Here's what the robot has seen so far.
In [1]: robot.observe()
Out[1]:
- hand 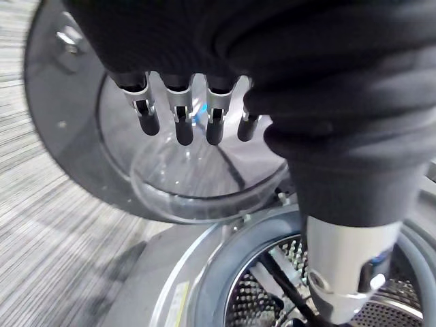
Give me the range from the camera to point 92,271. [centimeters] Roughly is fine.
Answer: 45
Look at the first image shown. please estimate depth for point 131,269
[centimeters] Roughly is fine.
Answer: 52
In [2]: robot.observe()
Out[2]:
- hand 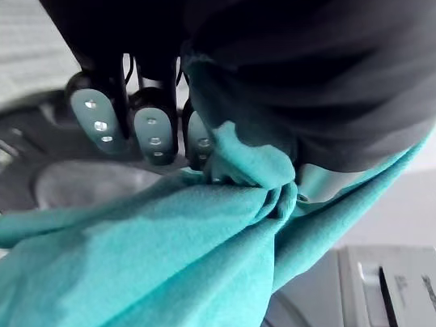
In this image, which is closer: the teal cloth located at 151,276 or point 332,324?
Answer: teal cloth located at 151,276
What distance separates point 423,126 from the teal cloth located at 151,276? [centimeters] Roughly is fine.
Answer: 8
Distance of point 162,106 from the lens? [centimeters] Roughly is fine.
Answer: 9
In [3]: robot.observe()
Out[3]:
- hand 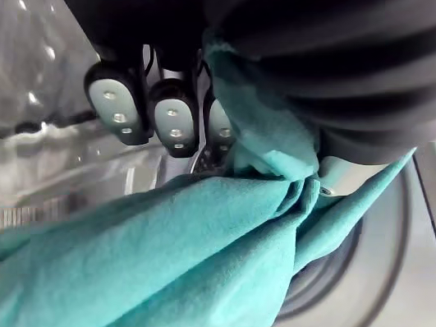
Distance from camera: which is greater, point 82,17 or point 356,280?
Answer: point 356,280
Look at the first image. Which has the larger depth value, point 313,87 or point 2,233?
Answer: point 2,233
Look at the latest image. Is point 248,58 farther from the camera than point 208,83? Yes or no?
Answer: No
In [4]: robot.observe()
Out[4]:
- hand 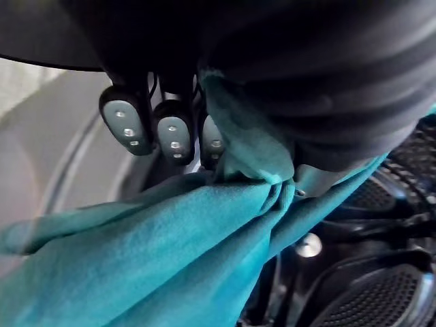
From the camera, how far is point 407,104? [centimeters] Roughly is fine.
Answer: 6
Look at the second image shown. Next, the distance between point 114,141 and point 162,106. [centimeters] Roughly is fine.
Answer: 3
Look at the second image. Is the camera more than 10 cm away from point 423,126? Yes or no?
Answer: No
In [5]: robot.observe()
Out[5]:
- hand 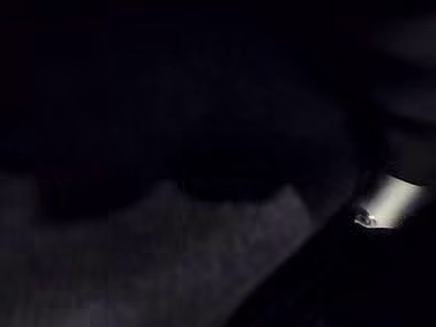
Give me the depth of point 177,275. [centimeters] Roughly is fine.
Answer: 7
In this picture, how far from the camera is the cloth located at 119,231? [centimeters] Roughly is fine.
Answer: 7
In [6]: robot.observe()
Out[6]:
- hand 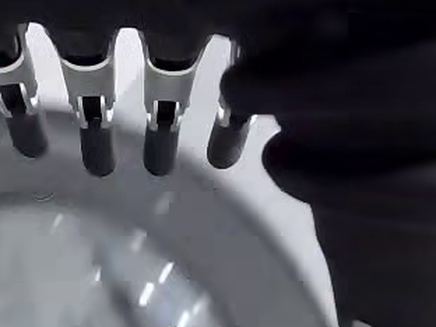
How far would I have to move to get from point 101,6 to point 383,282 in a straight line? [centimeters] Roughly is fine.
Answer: 7
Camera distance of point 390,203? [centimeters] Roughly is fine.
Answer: 6
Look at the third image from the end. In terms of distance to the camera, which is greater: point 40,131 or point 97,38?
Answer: point 40,131
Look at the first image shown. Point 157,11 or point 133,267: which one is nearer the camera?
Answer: point 157,11
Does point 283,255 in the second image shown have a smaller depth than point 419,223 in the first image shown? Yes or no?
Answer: Yes
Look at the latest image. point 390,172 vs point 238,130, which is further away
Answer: point 238,130
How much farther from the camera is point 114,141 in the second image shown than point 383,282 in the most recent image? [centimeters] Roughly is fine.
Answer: 3
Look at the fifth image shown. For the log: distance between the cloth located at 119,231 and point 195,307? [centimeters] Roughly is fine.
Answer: 2
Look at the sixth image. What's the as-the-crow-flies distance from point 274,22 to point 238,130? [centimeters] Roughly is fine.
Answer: 9
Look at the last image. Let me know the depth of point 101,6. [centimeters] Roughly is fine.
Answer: 8
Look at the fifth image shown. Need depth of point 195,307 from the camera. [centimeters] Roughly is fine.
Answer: 7
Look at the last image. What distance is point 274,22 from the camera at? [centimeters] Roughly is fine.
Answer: 6
